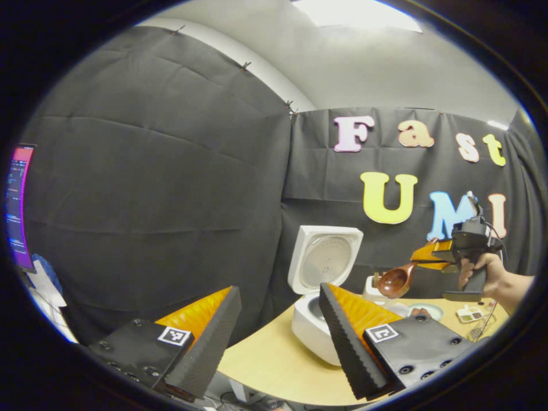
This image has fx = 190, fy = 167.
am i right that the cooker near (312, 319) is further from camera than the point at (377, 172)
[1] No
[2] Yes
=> 1
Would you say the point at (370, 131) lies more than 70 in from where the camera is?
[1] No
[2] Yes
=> 1
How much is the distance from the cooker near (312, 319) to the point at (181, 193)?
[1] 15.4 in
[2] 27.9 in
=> 2
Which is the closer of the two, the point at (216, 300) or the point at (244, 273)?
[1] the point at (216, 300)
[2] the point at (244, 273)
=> 1
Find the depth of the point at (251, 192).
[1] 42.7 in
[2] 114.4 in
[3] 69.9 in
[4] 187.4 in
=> 1
